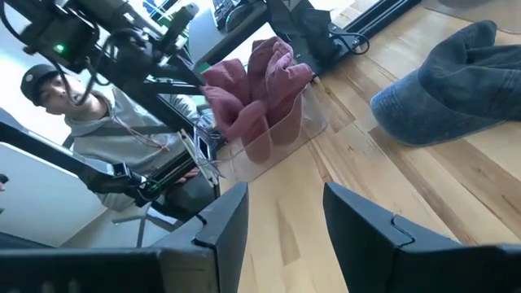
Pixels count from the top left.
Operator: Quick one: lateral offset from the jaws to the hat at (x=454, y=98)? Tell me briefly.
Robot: 22.9 centimeters to the right, roughly.
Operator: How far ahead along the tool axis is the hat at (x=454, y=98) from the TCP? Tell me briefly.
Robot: Roughly 23.8 centimeters.
